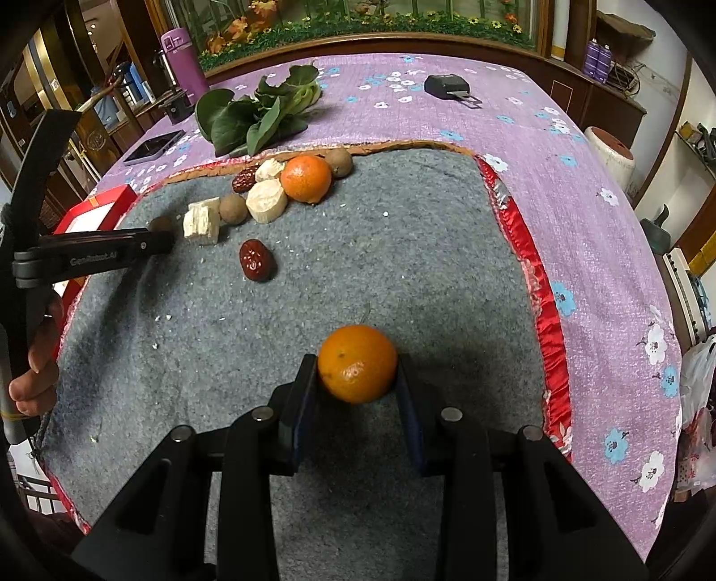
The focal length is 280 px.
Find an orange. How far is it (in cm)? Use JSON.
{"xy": [356, 358], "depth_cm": 10.2}
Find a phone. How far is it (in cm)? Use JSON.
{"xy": [152, 148], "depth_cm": 33.9}
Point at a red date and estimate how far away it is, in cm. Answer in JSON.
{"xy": [257, 261], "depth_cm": 15.0}
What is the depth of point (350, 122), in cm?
25.7
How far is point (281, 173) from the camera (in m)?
0.173
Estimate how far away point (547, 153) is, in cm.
20.0
